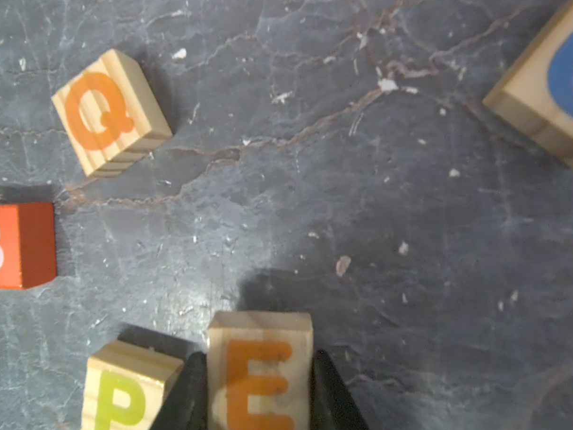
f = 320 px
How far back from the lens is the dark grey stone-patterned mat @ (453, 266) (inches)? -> 4.0 in
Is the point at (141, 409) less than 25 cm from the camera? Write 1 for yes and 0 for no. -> 1
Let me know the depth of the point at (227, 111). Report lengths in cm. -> 10.9 cm
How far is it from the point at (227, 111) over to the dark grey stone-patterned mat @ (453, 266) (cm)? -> 8.7 cm
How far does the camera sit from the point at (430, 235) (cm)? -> 10.3 cm
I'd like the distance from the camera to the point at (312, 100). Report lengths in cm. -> 10.5 cm
